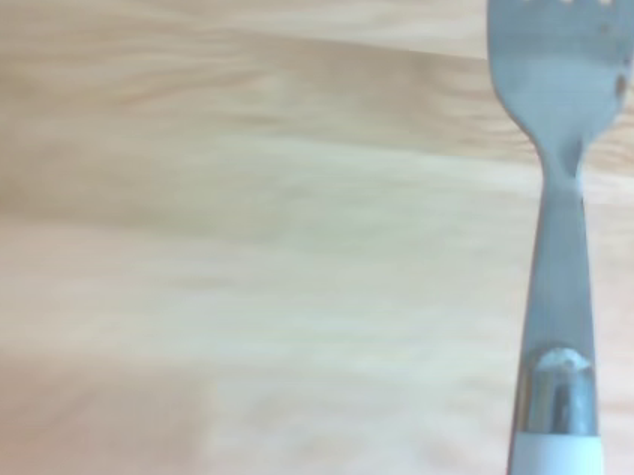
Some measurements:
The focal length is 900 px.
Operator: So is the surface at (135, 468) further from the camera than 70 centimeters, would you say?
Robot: no
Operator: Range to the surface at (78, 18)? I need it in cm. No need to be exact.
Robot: 41
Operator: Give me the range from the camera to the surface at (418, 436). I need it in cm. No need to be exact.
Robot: 37
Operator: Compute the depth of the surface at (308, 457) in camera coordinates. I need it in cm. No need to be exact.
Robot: 35
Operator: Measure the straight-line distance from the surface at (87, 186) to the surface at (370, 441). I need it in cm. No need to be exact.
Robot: 16
